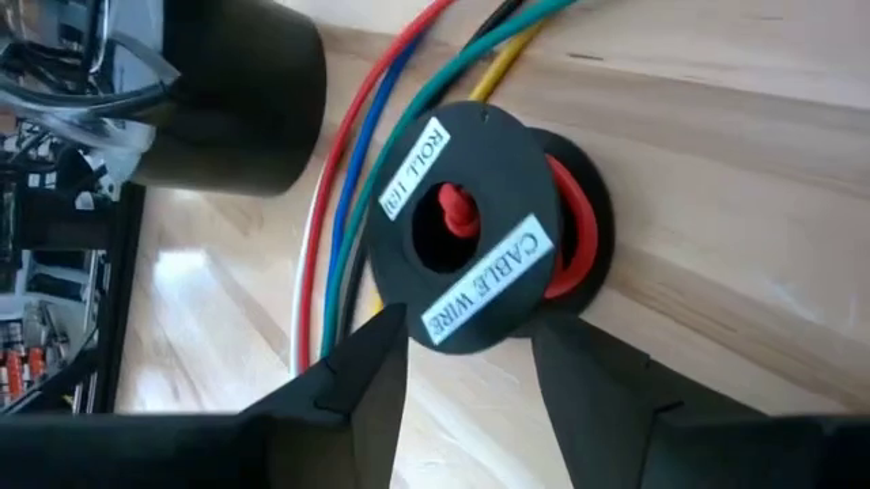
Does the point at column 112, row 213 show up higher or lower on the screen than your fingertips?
higher

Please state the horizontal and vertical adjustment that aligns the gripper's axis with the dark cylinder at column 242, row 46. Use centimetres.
9.1 cm to the left / 6.8 cm up

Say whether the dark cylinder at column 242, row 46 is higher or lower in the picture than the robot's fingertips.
higher

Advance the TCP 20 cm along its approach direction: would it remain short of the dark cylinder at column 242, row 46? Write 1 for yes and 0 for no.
0

